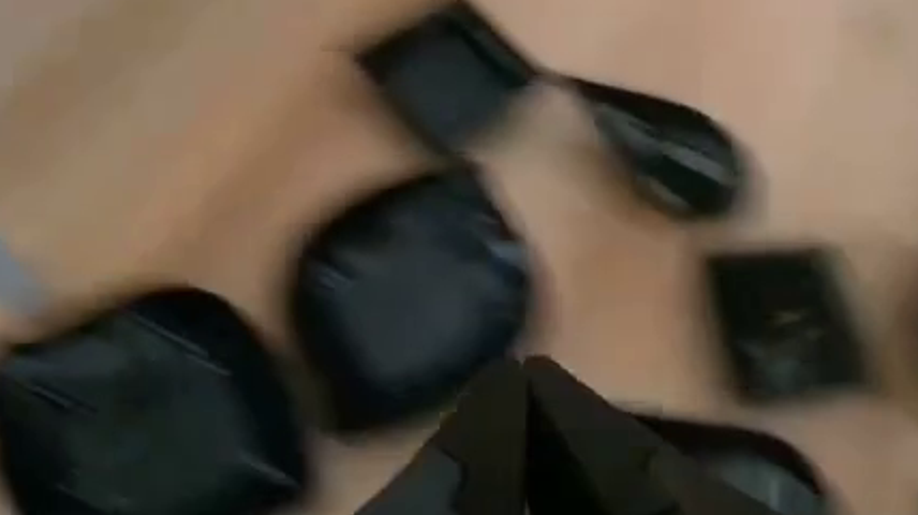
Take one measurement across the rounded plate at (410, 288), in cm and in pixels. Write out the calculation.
Physical size: about 8.6 cm
Opposite edges: (301, 348), (524, 246)
Size in the image = sqrt((524 - 301)^2 + (348 - 246)^2) = 245 px
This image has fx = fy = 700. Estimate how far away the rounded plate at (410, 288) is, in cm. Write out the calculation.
Depth = focal length * physical size / size in the image = 700 * 8.6 / 245 = 24.6 cm
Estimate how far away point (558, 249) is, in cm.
28.0
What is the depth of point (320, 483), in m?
0.233
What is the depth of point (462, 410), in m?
0.084
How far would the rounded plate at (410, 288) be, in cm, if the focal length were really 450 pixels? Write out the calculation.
Depth = focal length * physical size / size in the image = 450 * 8.6 / 245 = 15.8 cm
